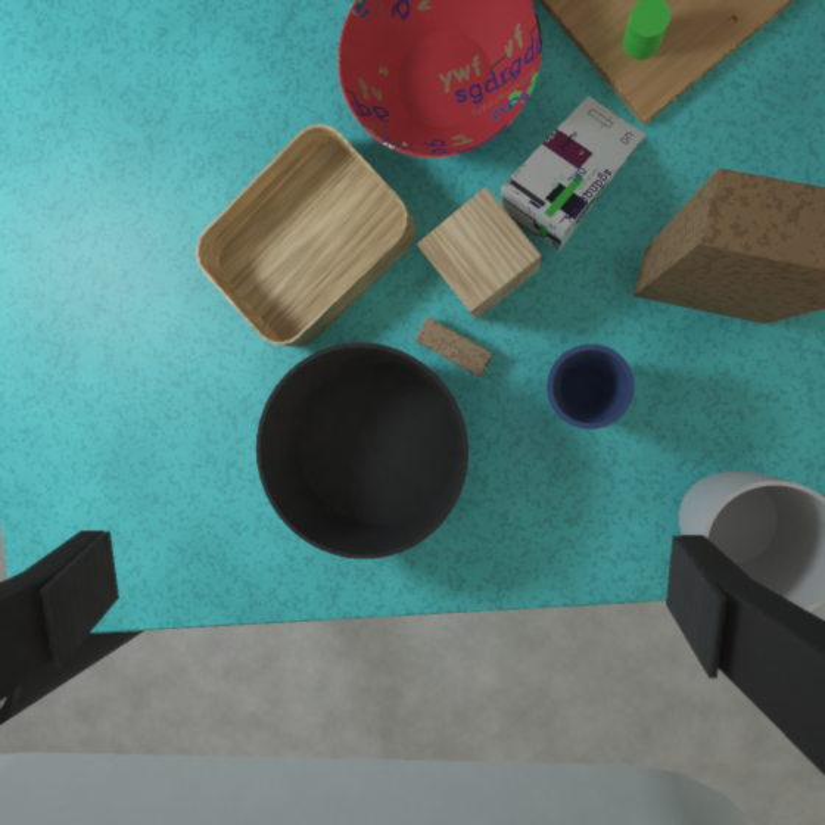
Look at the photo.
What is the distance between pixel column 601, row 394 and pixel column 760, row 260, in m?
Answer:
0.18
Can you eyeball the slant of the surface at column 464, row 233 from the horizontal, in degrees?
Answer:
0
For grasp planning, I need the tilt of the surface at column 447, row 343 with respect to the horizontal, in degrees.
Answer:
0
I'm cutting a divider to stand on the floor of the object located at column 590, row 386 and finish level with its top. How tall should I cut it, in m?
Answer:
0.05
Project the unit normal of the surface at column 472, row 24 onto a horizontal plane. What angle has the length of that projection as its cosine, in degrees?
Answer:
46
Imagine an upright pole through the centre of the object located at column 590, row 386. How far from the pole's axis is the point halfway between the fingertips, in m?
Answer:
0.07
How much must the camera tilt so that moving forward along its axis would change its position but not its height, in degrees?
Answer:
81
